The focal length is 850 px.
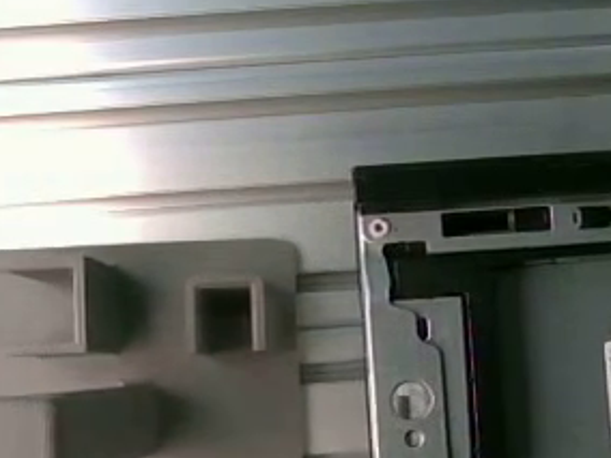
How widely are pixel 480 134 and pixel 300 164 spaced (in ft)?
0.268

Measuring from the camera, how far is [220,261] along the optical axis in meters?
0.377

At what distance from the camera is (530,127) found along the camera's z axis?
14.94 inches

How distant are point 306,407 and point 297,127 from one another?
0.124 metres

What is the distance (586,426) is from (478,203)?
0.063 m

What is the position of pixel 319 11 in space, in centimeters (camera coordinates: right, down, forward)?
(0.7, -9.7, 39.5)

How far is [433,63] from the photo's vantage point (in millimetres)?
387

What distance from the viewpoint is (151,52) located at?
1.305 ft

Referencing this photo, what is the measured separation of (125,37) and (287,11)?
0.073 meters

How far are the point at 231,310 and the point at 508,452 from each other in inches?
6.84

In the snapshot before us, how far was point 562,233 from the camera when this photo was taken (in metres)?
0.205

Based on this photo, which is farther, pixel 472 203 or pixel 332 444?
pixel 332 444

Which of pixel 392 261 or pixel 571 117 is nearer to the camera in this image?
pixel 392 261

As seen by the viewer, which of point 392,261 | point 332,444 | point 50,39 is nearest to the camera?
point 392,261

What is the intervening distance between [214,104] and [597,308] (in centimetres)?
22.7

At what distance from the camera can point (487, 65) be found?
385 millimetres

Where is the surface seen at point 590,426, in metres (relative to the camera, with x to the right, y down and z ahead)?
(0.072, 0.050, 0.207)

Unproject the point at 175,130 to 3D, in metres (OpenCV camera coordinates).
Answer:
(-0.057, -0.043, 0.392)

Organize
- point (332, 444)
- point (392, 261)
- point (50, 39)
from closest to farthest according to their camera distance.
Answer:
point (392, 261) → point (332, 444) → point (50, 39)

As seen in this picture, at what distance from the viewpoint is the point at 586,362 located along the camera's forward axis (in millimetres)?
209

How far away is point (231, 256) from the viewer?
37.7cm

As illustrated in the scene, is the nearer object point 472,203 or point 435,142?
point 472,203

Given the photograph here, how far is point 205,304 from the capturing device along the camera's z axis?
1.127ft
